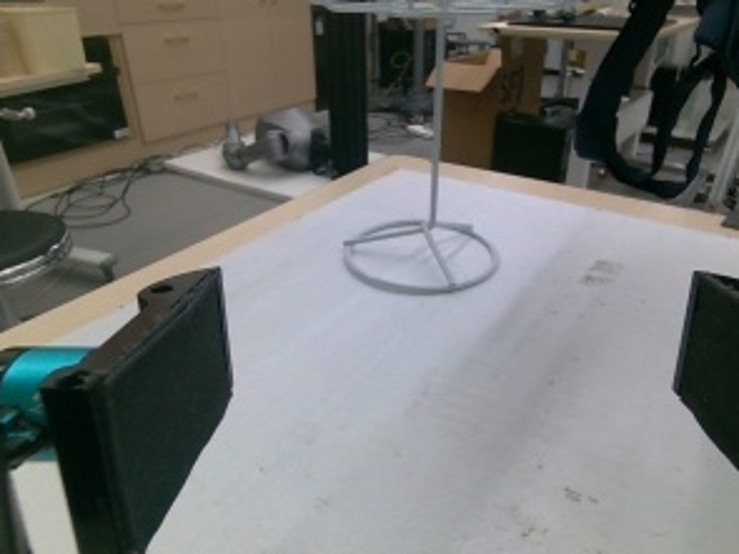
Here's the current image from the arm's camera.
[request] How much distance separates the camera from the spot at pixel (174, 18) (meters)? Format: JSON
[reply] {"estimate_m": 2.70}
[request] Okay, how far behind the spot at pixel (382, 507) does the spot at pixel (134, 48) sit (meters)? Format: JSON
[reply] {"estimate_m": 2.34}
[request] The spot at pixel (194, 106) is it farther from camera than the spot at pixel (732, 397)? Format: JSON
[reply] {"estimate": true}
[request] depth of the spot at pixel (33, 41)
(Unit: meters) Format: JSON
[reply] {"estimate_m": 1.36}
[request] Can you tell how far the spot at pixel (670, 234) is from the camera (meters)? Format: JSON
[reply] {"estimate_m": 0.52}
